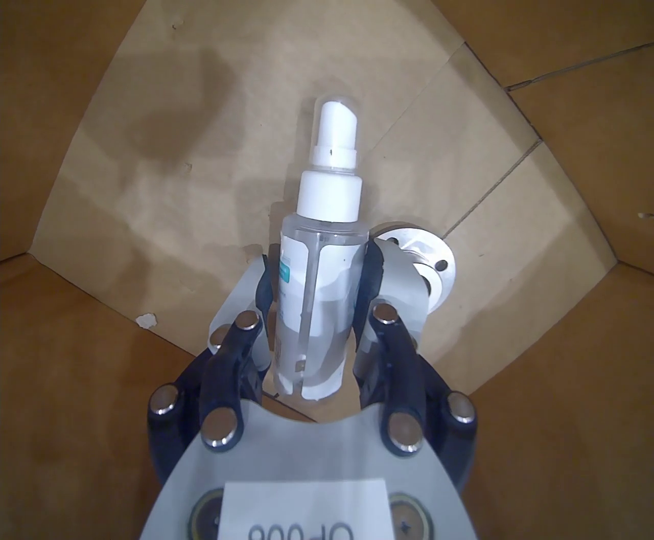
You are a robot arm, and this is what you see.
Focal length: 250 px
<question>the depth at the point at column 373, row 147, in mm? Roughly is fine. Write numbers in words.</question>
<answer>One hundred fifteen millimetres</answer>
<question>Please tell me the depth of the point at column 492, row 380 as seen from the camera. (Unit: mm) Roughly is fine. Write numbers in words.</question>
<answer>One hundred sixty-nine millimetres</answer>
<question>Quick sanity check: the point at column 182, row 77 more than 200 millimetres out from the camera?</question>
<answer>No</answer>
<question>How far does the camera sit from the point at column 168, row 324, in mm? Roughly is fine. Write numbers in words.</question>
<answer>One hundred forty-five millimetres</answer>
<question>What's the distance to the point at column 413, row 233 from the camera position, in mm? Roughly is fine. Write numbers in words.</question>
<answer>One hundred twenty-four millimetres</answer>
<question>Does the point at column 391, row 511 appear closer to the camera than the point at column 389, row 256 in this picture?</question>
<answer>Yes</answer>
